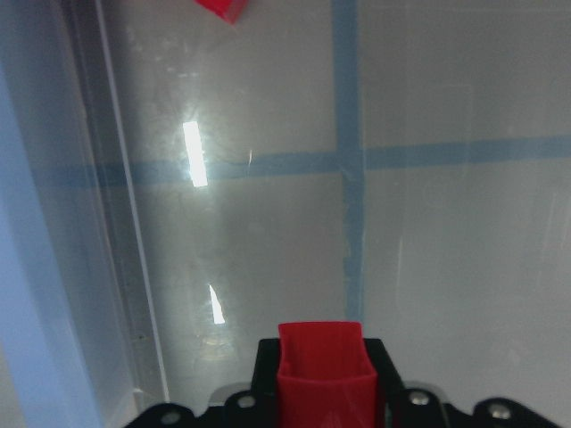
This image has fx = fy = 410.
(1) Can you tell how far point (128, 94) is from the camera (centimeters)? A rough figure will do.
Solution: Roughly 17 centimeters from the viewpoint.
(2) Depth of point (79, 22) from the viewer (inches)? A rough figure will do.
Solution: Its depth is about 6 inches.
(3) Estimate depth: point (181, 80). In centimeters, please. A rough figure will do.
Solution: Around 17 centimeters.
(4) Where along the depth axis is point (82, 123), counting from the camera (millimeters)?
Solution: Roughly 175 millimeters from the viewpoint.
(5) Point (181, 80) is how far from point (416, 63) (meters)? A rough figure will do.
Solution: It comes to 0.10 meters.
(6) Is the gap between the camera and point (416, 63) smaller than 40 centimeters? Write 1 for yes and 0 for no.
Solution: 1
